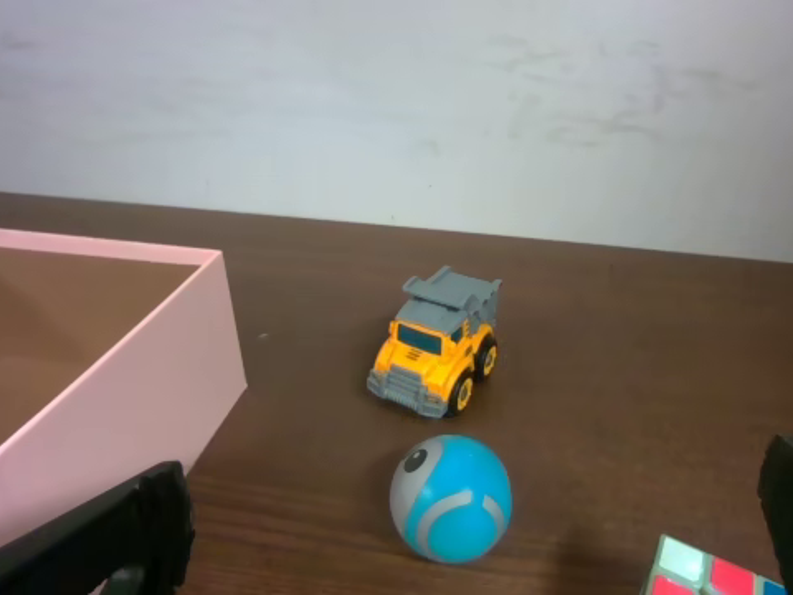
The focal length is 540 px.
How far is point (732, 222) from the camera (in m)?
0.583
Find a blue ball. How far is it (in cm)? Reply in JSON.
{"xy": [451, 495], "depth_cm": 23.7}
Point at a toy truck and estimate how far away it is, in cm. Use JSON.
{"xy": [438, 356], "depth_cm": 33.7}
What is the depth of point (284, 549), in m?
0.266
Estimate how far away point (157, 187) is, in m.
0.641
